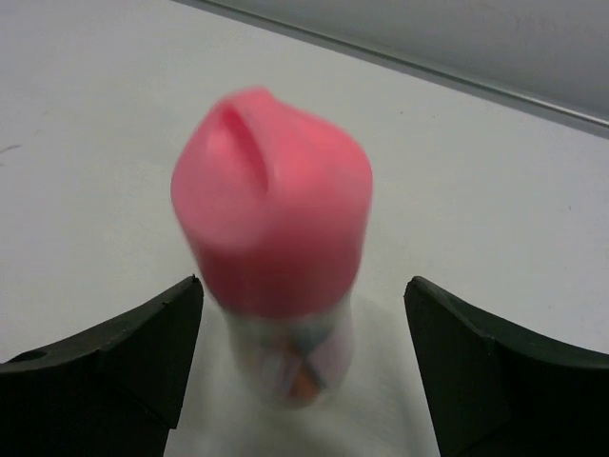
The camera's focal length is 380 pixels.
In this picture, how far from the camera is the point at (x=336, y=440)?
In camera coordinates, the point at (x=336, y=440) has a depth of 155 millimetres.
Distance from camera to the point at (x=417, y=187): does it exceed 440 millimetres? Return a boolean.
False
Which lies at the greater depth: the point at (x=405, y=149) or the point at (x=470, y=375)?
Between the point at (x=405, y=149) and the point at (x=470, y=375), the more distant from the lens is the point at (x=405, y=149).
